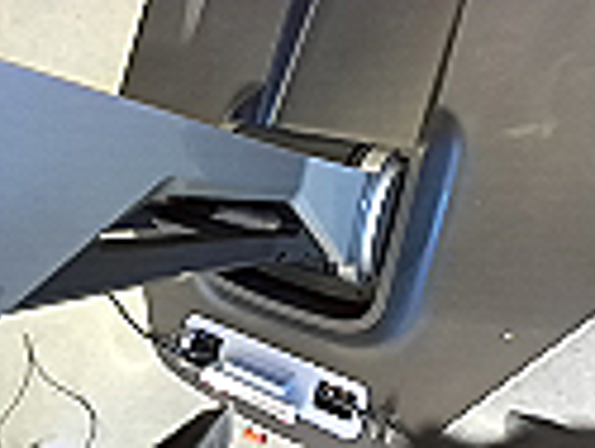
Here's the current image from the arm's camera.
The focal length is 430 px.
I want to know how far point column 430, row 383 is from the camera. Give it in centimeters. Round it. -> Approx. 37 centimeters.
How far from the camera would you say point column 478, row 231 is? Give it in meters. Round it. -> Approx. 0.37 meters.
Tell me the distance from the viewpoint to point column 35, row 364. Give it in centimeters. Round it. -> Approx. 118 centimeters.
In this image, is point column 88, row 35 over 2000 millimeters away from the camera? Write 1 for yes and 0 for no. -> 0
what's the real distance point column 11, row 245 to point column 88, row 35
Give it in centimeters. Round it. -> Approx. 106 centimeters.
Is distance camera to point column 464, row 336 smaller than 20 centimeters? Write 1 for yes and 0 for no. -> 0
